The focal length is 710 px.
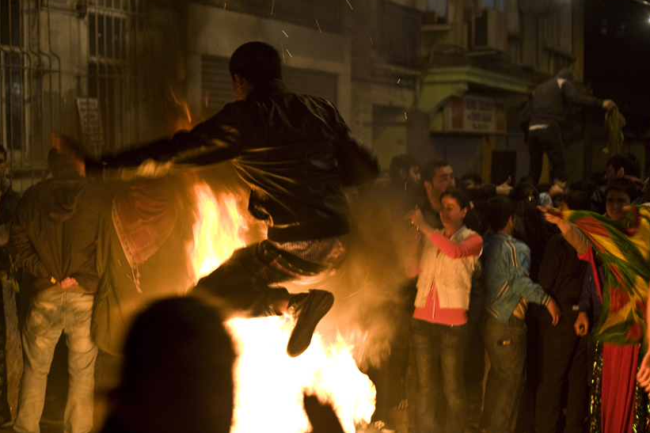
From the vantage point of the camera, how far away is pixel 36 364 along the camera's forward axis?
5.21 meters

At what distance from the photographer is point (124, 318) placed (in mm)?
5220

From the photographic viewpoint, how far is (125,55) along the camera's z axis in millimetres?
7191

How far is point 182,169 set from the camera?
11.8 feet

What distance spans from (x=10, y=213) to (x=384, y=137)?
7820 mm

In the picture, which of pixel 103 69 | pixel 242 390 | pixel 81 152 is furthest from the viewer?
pixel 103 69

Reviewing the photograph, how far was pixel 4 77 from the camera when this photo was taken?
6.74 meters

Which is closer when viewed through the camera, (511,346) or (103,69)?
(511,346)

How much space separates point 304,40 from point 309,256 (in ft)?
20.6

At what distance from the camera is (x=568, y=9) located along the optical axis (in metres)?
20.3

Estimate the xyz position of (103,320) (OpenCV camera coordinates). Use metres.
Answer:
(-1.64, 0.77, 5.26)

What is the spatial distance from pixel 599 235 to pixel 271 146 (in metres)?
2.41

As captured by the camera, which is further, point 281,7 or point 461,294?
point 281,7

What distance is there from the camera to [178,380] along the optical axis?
4.86 meters

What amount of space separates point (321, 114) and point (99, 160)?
46.2 inches

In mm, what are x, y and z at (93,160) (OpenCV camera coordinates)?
(-1152, -279, 3541)

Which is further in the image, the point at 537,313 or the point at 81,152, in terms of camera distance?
the point at 537,313

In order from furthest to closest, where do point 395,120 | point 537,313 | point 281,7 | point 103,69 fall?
1. point 395,120
2. point 281,7
3. point 103,69
4. point 537,313

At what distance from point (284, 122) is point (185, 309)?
1.53m

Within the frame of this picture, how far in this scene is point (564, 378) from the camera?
18.3 ft

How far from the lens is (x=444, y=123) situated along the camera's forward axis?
15.1m

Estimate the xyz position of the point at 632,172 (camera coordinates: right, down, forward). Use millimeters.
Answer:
(3081, -443, 7111)

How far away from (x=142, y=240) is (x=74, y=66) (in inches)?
108
